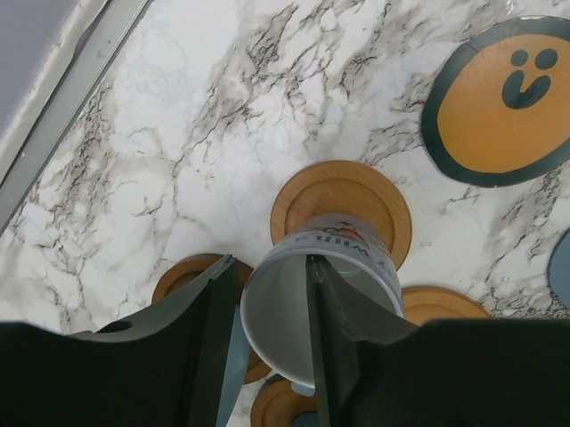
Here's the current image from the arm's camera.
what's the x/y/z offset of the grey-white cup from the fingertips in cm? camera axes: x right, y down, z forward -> (0.0, 2.5, 1.7)
